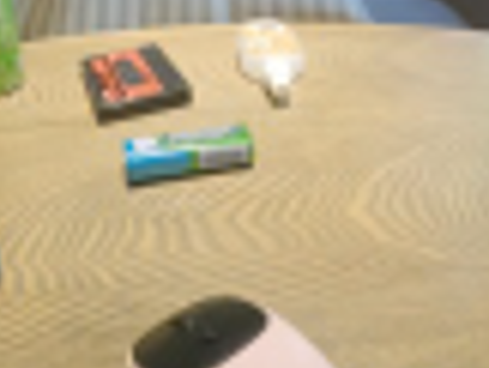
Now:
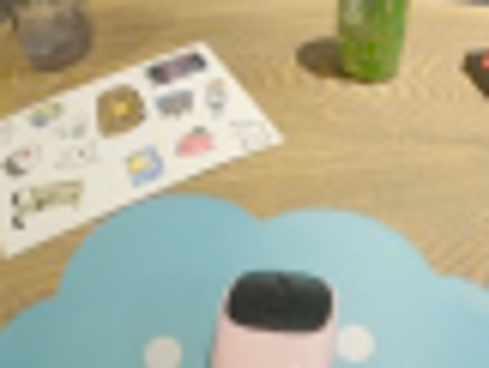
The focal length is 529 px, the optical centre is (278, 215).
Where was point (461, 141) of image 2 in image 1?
[38, 125]
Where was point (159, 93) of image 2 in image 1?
out of view
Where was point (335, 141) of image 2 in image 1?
out of view
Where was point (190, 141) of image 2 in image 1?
out of view
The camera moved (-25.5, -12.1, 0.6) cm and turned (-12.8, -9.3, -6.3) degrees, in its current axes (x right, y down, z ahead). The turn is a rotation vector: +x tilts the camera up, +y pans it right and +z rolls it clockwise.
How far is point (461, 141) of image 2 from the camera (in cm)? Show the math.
Match in image 1: (38, 125)
Lens distortion: too large to triangulate
Estimated depth ~ 38.3 cm
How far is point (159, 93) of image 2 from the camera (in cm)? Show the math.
Match in image 1: out of view, so can't triangulate
Estimated depth ~ 42.6 cm
